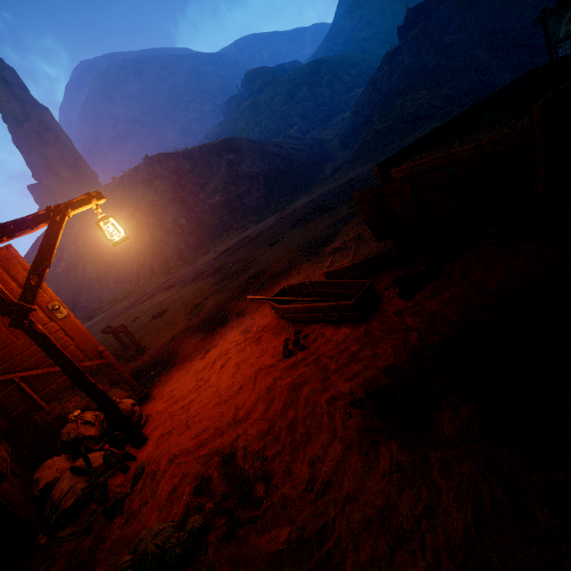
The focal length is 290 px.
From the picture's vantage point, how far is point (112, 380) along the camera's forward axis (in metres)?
6.05

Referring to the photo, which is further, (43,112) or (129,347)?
(43,112)

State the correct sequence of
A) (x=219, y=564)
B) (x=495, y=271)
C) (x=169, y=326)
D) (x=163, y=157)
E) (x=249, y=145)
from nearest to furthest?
(x=219, y=564) < (x=495, y=271) < (x=169, y=326) < (x=249, y=145) < (x=163, y=157)

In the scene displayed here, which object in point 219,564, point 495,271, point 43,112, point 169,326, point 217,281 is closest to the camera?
point 219,564

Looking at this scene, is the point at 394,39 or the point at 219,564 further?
the point at 394,39

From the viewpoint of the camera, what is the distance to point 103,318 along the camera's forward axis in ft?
66.9

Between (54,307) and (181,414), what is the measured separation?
101 inches

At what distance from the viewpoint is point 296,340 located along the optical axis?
3.99m

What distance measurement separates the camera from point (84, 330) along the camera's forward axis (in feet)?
15.1

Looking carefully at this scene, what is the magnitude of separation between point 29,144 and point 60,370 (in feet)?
217

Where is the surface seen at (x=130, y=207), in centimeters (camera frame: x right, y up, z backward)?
(-1915, 966, -3531)

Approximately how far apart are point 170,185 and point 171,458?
35.0m

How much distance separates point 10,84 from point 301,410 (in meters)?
74.1

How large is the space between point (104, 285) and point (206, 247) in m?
16.3

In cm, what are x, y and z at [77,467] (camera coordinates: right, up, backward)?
(-225, -196, -308)

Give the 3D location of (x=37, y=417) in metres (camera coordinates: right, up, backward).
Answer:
(-3.47, -1.85, -3.98)

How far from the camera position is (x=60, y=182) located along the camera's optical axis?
50.2 metres

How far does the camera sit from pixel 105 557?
2.52m

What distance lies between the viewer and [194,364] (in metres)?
5.18

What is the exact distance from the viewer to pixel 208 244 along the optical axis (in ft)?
91.4

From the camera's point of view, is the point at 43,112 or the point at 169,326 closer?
the point at 169,326

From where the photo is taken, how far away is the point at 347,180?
18.6 m

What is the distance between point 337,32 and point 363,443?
97377 millimetres
